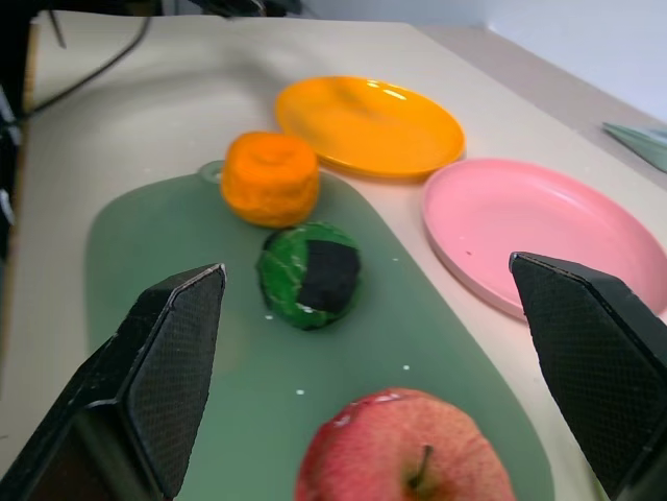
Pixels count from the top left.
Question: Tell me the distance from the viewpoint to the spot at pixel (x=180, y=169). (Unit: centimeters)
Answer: 34.2

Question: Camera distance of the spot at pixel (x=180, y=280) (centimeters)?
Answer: 8.2

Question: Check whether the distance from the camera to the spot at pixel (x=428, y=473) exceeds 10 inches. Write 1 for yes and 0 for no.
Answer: 0

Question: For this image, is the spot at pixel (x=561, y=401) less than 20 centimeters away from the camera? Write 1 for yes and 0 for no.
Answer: 1

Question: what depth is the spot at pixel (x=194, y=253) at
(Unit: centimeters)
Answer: 27.7

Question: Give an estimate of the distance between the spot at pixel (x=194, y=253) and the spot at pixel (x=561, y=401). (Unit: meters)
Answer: 0.241

